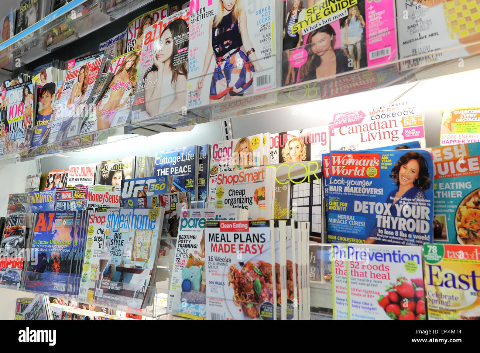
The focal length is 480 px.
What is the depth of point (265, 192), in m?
1.088
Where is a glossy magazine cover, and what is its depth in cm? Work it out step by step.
Position in the image: (168, 58)
Edge pixels: (153, 116), (174, 13)
Size in the image = sqrt((174 - 153)^2 + (116 - 13)^2) = 105 px
Physical size: about 27.0 cm
Distance = focal length * physical size / size in the image = 480 * 27.0 / 105 = 123.4 cm
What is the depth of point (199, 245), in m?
1.089
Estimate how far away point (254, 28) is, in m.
1.038
